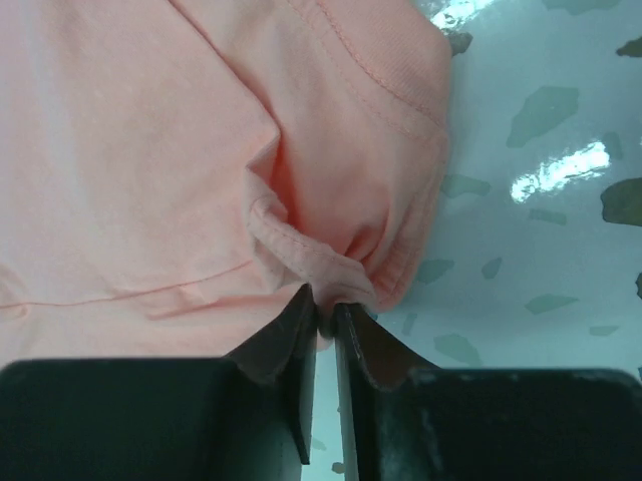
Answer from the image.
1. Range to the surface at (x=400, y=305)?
0.148 meters
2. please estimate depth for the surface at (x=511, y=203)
0.122 meters
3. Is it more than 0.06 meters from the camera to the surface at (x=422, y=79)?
Yes
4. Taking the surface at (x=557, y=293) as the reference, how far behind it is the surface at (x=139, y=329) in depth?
0.060 meters
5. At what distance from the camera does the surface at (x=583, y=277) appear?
0.123 meters
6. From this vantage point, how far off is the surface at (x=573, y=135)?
0.110 meters
